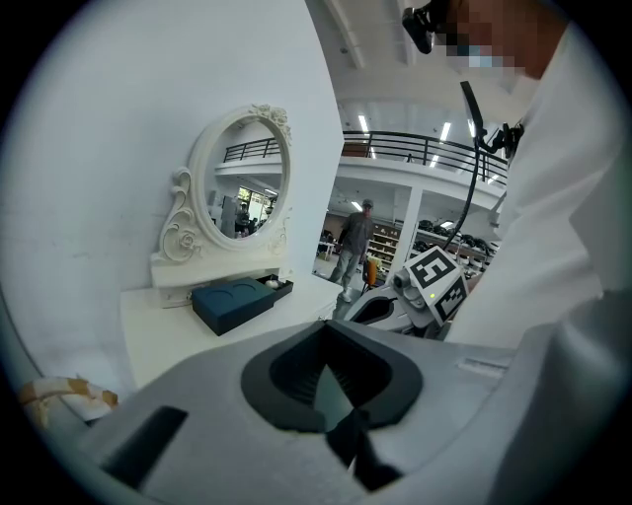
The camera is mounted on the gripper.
Q1. Depth estimate for the spot at pixel 420,280, please.
A1. 0.182 m

Q2. How far is the box near 235,305 from me, looking through this camera?
A2. 0.405 m

Q3. depth from camera for the spot at pixel 414,254
A3. 2.959 m

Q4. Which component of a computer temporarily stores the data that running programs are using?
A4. Random-access memory (RAM)

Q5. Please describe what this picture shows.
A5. A wide-angle view over a grey and black gripper shows a white dressing table with an ornate oval mirror and a dark teal box, while a person in white stands at the right and another person stands in the background of a large room with an upper railing.

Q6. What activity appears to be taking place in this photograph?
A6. Operating a gripper near a dressing table

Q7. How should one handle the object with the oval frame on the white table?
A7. It should be held firmly by its frame with both hands, without pressing on the glass.

